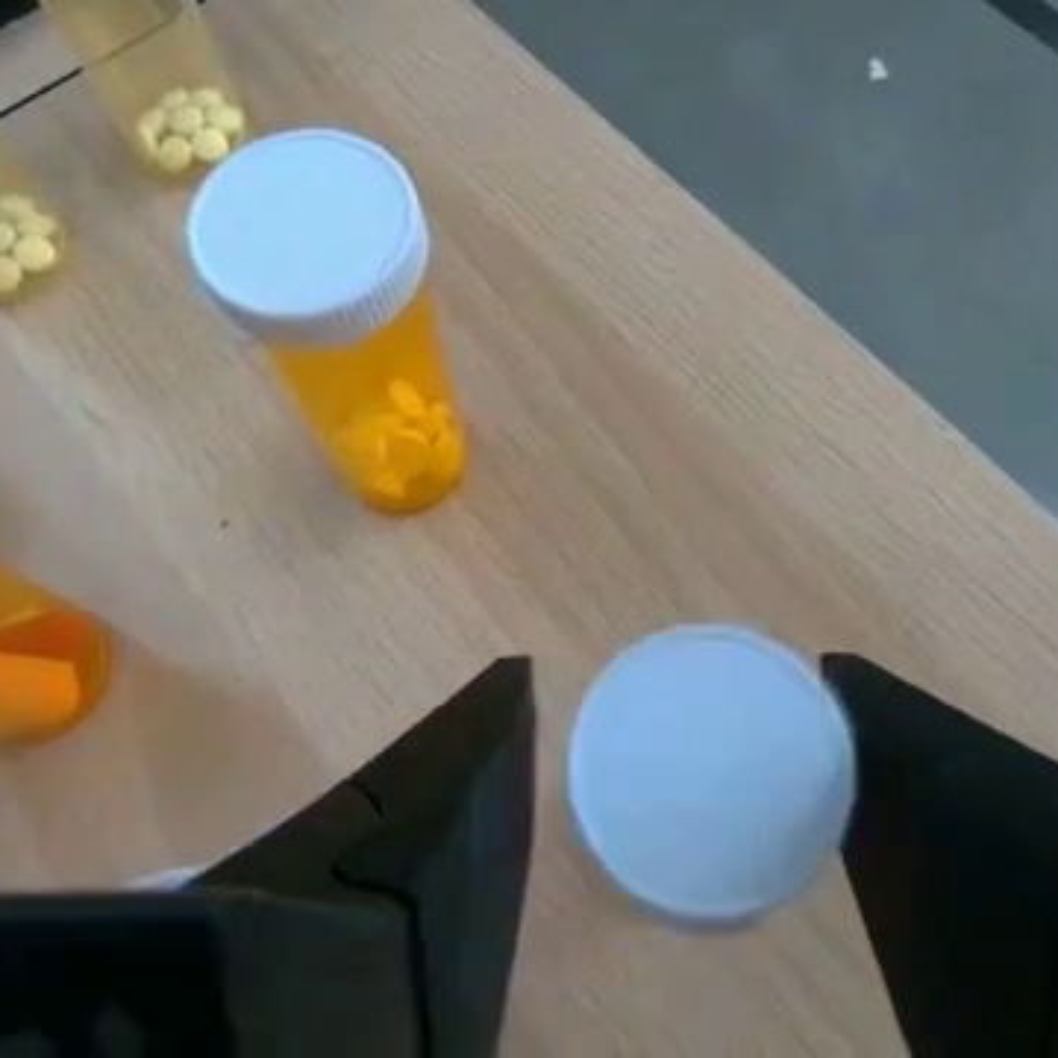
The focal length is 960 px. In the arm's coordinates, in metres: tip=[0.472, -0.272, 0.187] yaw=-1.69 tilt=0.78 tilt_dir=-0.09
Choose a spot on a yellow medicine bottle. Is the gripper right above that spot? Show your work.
Yellow medicine bottle: pixel (304, 230)
Where the gripper would land: (676, 759)
Offset right in the image ≈ -0.044 m
Offset up in the image ≈ 0.047 m
Image right, in the arm's axes = (cos(yaw), sin(yaw)) = (cos(-1.69), sin(-1.69)) = (-0.119, -0.993)
Image up, in the arm's axes = (-sin(yaw), cos(yaw)) = (0.993, -0.119)
Move = offset right · image right + offset up · image up = -0.044 · (-0.119, -0.993) + 0.047 · (0.993, -0.119) = (0.052, 0.038) m
Goal = tip + move = (0.472, -0.272) + (0.052, 0.038) = (0.524, -0.234) m
Distance to move = √(0.052² + 0.038²) = 0.064 m
Lined up (within 0.02 m)? 0.064 ≥ 0.02, so no
